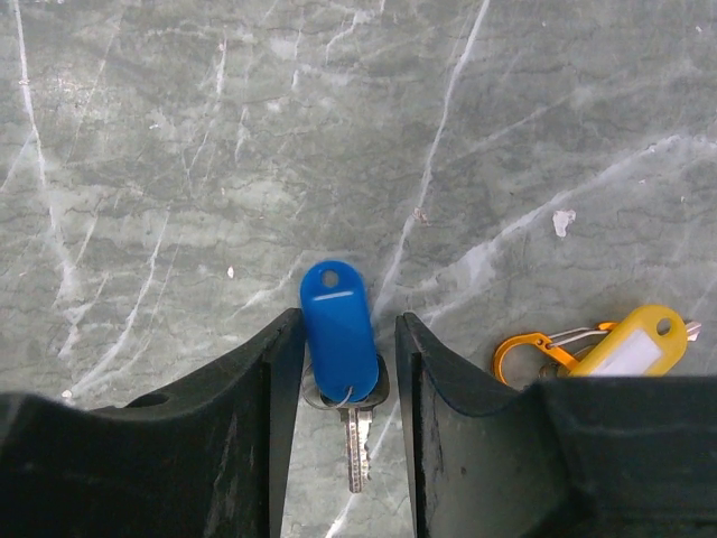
**After releasing the yellow tag located at <645, 344>, which way in the camera image should the wrist move to get to the blue tag located at <340, 335>, right or left?**
left

**For a person facing the camera, which one is on their right, the blue tag located at <340, 335> or the yellow tag located at <645, 344>?**
the blue tag

